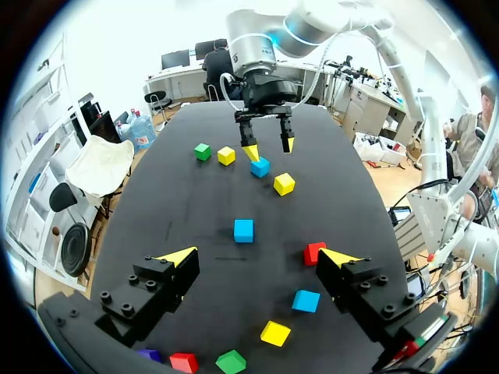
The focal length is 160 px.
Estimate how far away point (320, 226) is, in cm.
29.7
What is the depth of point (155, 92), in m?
1.42
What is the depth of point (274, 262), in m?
0.25
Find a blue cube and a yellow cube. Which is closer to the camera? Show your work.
Blue cube: pixel (306, 301), depth: about 18.6 cm
Yellow cube: pixel (283, 182), depth: about 32.3 cm
Compare the depths: 18.6 < 32.3
Answer: blue cube
